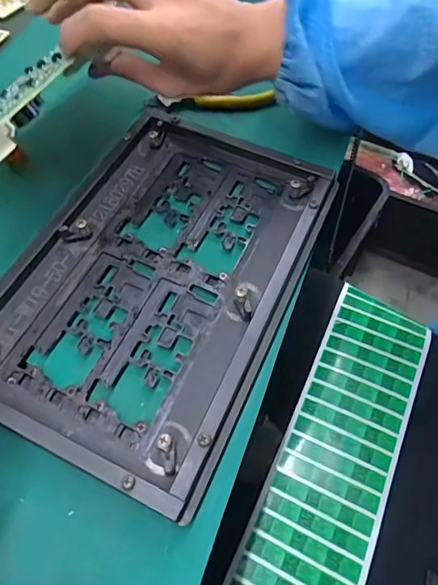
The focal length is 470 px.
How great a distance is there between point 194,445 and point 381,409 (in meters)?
0.26

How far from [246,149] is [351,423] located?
0.885ft

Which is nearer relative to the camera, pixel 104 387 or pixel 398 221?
pixel 104 387

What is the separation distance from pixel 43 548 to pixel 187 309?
148 mm

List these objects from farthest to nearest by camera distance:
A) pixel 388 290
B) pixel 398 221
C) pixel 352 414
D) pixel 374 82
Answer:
1. pixel 388 290
2. pixel 398 221
3. pixel 352 414
4. pixel 374 82

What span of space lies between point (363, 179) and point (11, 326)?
0.74 metres

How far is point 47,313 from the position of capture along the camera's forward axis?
0.31 meters

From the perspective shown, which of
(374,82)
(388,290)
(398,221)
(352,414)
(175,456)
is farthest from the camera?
(388,290)

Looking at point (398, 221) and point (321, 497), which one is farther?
point (398, 221)

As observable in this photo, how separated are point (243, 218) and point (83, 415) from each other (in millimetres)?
172

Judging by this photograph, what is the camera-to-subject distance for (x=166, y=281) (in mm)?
323

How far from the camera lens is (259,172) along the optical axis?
0.37 m

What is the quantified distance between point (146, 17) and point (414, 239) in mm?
978

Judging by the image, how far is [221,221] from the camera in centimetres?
34.6

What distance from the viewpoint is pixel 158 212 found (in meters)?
0.35

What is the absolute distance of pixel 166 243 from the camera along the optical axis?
0.34 metres

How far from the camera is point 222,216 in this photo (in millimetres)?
350

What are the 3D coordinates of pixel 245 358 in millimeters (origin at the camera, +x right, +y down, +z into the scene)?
(16, 39, 290)

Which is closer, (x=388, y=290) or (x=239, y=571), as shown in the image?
(x=239, y=571)

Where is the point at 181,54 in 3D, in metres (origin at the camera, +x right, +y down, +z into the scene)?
(-0.024, -0.150, 0.284)

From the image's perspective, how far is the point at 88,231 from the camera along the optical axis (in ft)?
1.09

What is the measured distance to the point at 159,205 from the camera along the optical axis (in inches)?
13.96

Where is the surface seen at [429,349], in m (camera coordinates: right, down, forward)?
(0.210, 0.055, 0.474)
